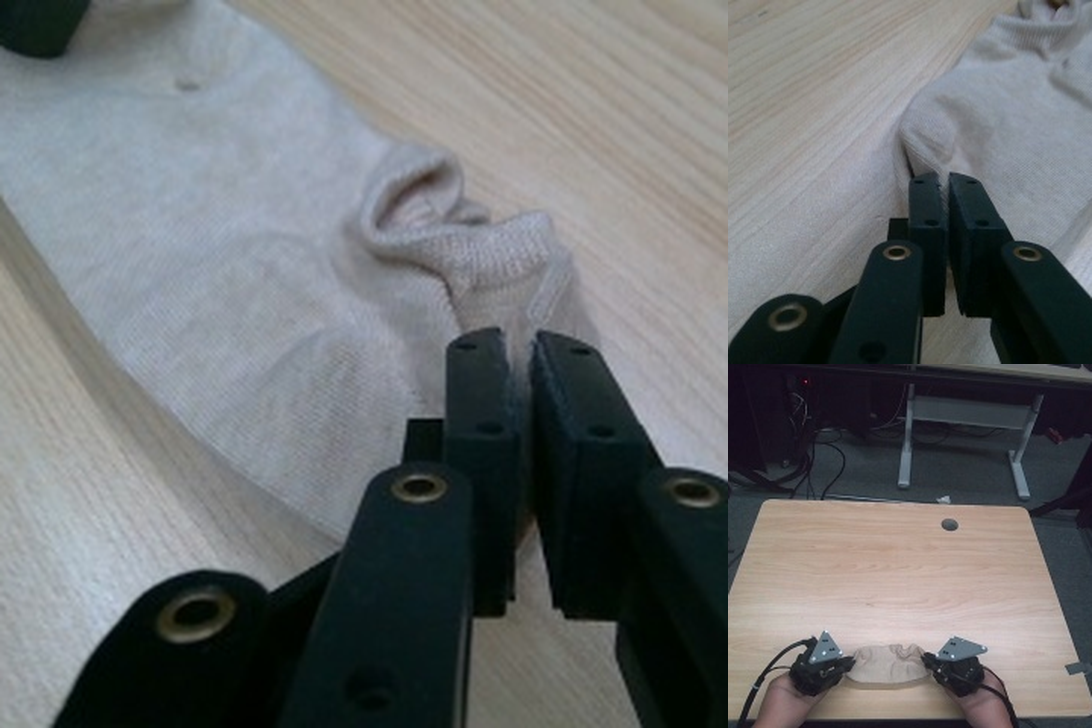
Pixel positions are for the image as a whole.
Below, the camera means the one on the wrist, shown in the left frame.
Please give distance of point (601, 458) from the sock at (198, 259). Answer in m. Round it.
0.10
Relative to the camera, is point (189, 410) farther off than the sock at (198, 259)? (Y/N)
N
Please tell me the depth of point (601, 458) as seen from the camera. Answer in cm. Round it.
7
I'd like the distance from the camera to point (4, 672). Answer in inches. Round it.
5
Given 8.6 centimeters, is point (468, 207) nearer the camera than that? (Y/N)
N
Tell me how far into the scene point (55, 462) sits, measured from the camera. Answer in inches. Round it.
6
